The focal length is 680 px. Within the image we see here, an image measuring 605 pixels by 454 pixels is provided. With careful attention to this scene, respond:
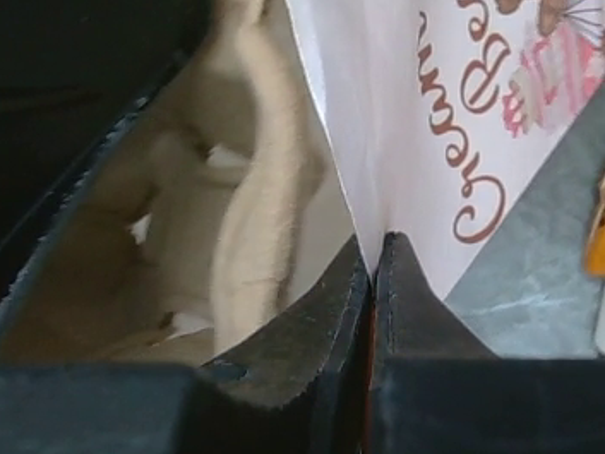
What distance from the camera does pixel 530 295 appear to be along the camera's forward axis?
0.45 m

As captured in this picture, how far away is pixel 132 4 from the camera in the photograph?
0.13 m

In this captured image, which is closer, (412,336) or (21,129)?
(412,336)

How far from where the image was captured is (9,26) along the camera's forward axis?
112mm

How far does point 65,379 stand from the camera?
37 mm

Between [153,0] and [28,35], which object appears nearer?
[28,35]

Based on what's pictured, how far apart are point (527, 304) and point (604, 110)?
0.14 m

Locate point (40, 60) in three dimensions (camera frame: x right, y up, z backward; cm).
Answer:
(-4.4, 2.8, -11.9)

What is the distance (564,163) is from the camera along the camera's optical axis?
423 millimetres

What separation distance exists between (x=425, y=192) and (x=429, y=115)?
0.02 meters

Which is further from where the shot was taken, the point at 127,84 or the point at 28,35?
the point at 127,84

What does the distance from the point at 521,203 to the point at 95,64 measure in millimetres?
355

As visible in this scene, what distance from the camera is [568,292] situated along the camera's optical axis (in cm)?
45.2

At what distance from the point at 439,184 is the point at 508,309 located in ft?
1.06

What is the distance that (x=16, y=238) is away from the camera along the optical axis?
4.97 inches

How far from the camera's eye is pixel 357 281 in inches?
4.30

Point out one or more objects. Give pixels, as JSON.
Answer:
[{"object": "white paper bag", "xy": [427, 7]}]

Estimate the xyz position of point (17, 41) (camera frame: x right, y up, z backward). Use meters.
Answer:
(-0.046, 0.030, -0.114)
